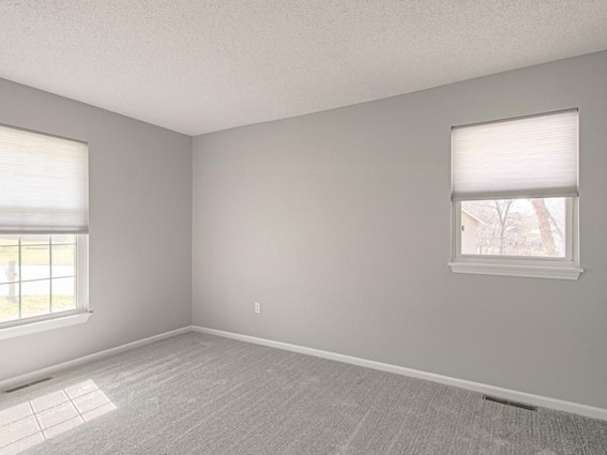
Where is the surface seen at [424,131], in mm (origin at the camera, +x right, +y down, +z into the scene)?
(1103, -875, 3183)

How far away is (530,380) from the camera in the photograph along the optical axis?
2678 mm

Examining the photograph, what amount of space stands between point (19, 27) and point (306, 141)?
243cm

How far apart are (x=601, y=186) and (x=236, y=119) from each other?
11.5ft

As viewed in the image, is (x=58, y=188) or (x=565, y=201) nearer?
(x=565, y=201)

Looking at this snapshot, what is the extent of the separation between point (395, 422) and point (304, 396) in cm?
75

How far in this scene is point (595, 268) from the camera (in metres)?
2.47

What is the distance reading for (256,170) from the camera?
4.27 meters

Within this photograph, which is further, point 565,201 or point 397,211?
point 397,211

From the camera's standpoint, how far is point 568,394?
8.33 feet

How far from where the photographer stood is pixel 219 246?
4.58 metres

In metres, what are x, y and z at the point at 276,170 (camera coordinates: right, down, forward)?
(-0.31, -0.66, 4.11)

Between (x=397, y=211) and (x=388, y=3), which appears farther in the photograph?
(x=397, y=211)

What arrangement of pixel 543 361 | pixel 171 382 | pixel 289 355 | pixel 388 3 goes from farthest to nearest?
pixel 289 355 → pixel 171 382 → pixel 543 361 → pixel 388 3

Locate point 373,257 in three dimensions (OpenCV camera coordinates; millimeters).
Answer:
(688, 296, 3451)

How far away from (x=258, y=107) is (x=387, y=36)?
1.71 meters

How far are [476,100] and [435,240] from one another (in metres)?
1.24

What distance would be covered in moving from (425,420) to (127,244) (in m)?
3.44

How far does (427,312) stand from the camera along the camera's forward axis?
3.14 meters

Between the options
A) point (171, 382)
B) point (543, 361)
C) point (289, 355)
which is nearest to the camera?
point (543, 361)

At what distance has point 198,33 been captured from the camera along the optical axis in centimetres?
236

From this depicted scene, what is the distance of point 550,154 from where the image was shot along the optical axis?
8.73ft

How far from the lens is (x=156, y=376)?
3254 mm
